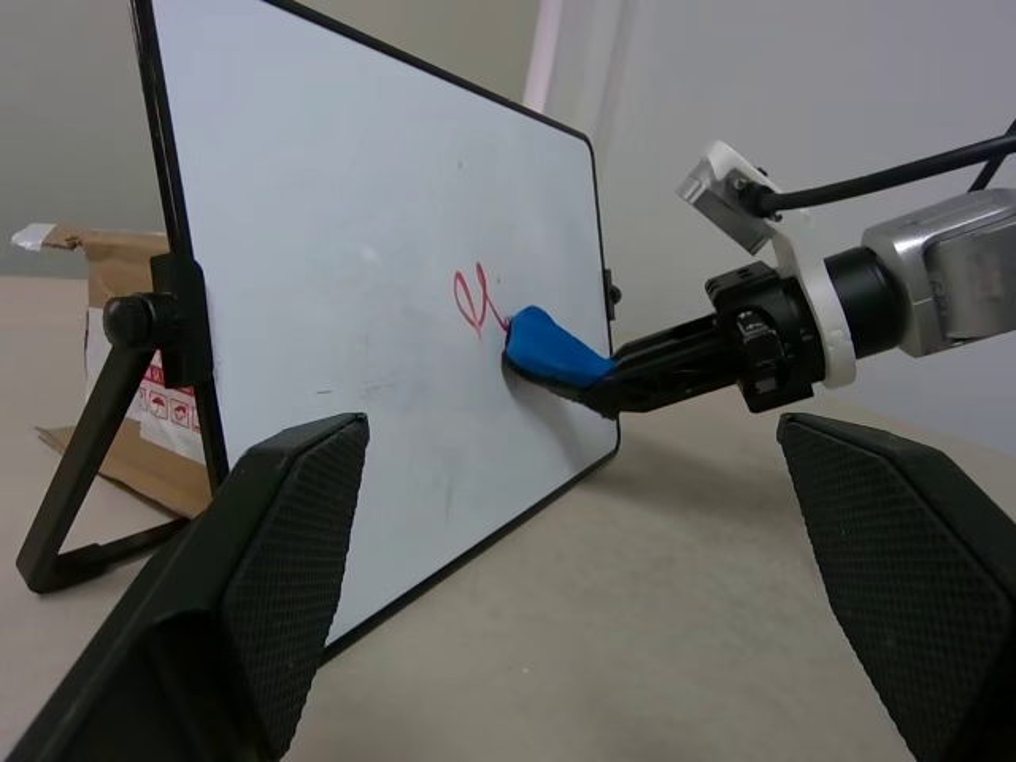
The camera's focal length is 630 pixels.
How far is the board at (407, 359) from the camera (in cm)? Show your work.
Actual span ≈ 21.5 cm
Edges: (353, 30), (442, 567)
Apparent span = √((442 - 353)² + (567 - 30)²) = 544 px
Depth = focal length × actual span / apparent span = 630 × 21.5 / 544 = 24.9 cm
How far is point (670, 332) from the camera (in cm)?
30.7
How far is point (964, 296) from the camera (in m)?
0.250
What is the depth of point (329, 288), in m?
0.220
